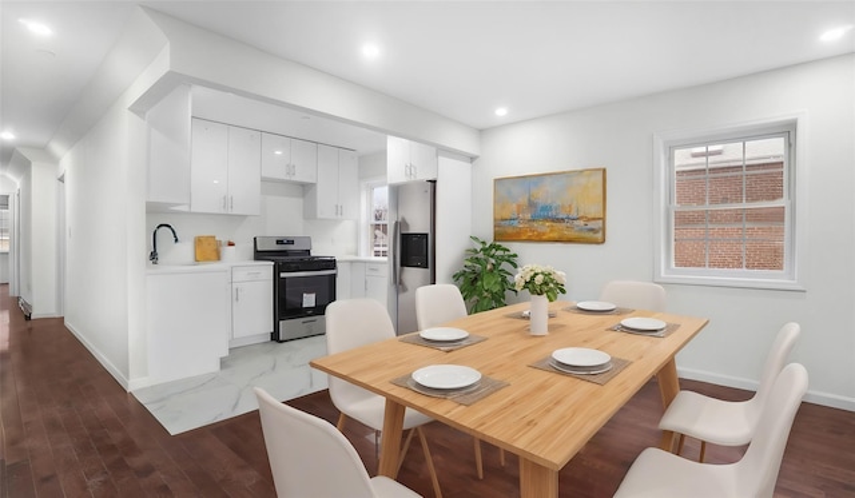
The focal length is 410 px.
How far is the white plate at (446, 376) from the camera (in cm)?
133.0
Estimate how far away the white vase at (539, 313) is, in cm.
195.5
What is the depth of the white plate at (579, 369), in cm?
141.6
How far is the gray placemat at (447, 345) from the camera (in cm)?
181.3
